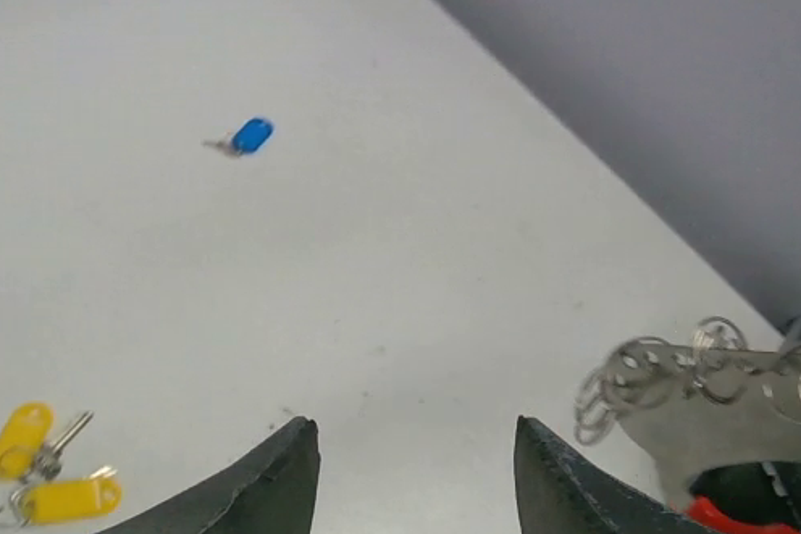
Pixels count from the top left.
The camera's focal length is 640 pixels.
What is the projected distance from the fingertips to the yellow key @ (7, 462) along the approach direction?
It's 9.2 cm.
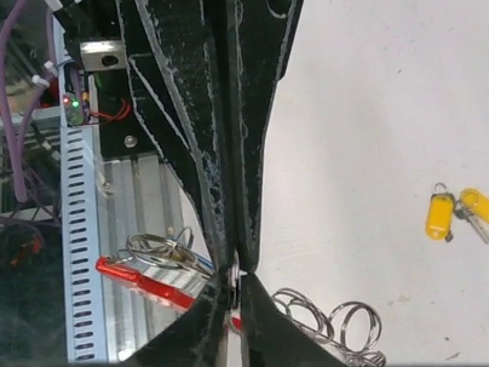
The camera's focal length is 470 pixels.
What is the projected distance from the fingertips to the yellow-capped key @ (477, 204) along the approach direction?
It's 24.5 cm.
